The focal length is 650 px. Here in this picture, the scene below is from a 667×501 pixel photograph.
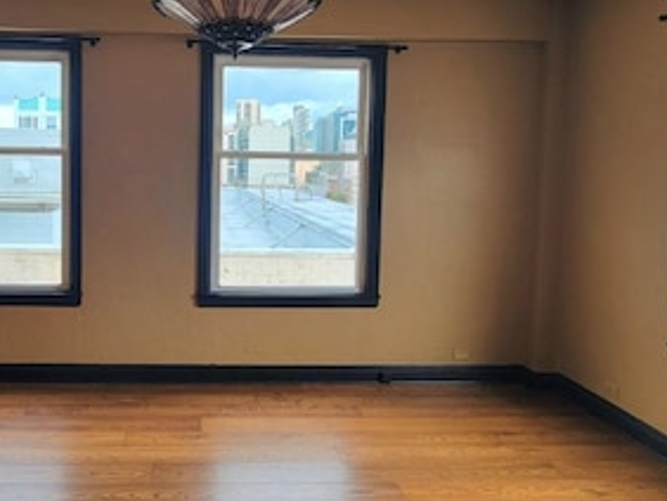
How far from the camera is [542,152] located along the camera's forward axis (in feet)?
15.0

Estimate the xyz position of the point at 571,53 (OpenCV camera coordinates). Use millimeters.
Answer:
(1446, -1272, 4414)

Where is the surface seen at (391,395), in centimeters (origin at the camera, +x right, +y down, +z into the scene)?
(32, 91, 435)

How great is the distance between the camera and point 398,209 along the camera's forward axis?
4426 mm

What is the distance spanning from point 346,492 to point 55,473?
1332mm

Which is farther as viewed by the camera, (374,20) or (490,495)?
(374,20)

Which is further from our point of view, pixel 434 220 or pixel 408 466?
pixel 434 220

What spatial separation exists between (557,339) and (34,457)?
3.35m

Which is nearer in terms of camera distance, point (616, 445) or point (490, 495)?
point (490, 495)

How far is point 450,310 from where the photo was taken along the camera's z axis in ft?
15.1

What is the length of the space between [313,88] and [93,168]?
5.04 feet

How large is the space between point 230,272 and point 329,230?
28.5 inches

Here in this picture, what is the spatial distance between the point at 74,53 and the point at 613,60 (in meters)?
3.19

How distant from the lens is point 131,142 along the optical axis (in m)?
3.94

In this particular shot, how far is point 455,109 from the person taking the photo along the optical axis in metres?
4.43

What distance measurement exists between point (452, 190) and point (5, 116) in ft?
9.74

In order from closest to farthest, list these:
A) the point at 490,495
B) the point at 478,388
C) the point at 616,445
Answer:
1. the point at 490,495
2. the point at 616,445
3. the point at 478,388

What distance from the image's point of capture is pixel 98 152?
3.89 metres

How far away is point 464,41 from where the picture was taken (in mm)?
4351

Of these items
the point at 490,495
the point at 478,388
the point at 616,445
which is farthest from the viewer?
the point at 478,388

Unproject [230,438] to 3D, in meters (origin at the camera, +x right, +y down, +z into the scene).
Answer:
(-0.57, 0.99, 3.46)

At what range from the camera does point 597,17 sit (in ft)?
13.6

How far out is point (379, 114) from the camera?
4.30 meters
